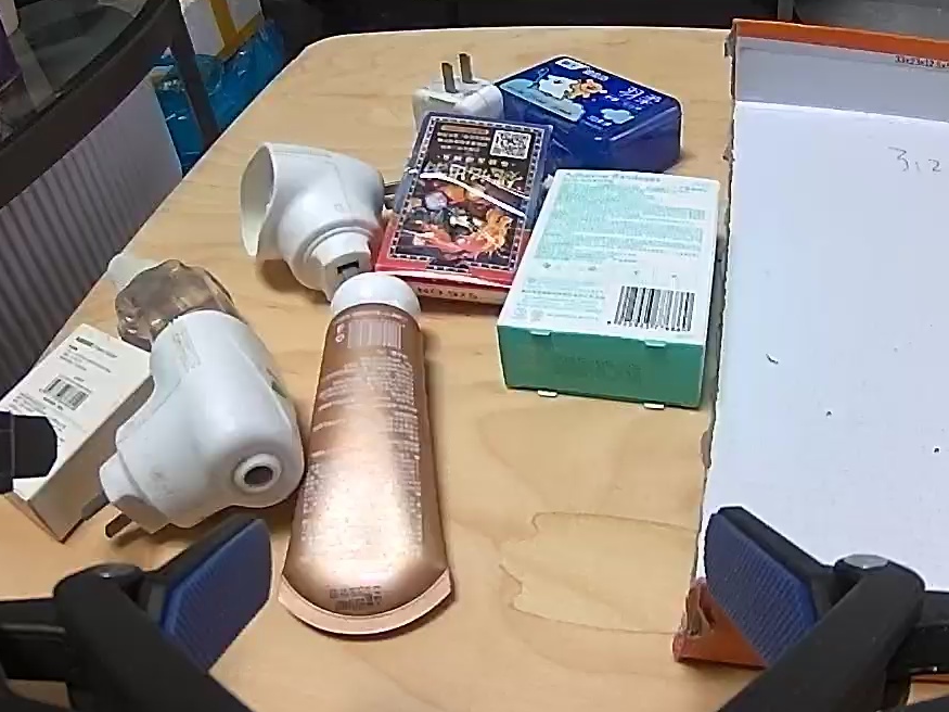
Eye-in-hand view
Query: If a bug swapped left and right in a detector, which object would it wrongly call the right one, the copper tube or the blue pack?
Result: The copper tube
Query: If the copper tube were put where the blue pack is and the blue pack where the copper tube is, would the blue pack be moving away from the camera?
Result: No
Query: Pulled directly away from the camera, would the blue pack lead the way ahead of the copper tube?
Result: Yes
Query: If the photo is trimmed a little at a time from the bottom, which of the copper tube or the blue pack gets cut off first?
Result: The copper tube
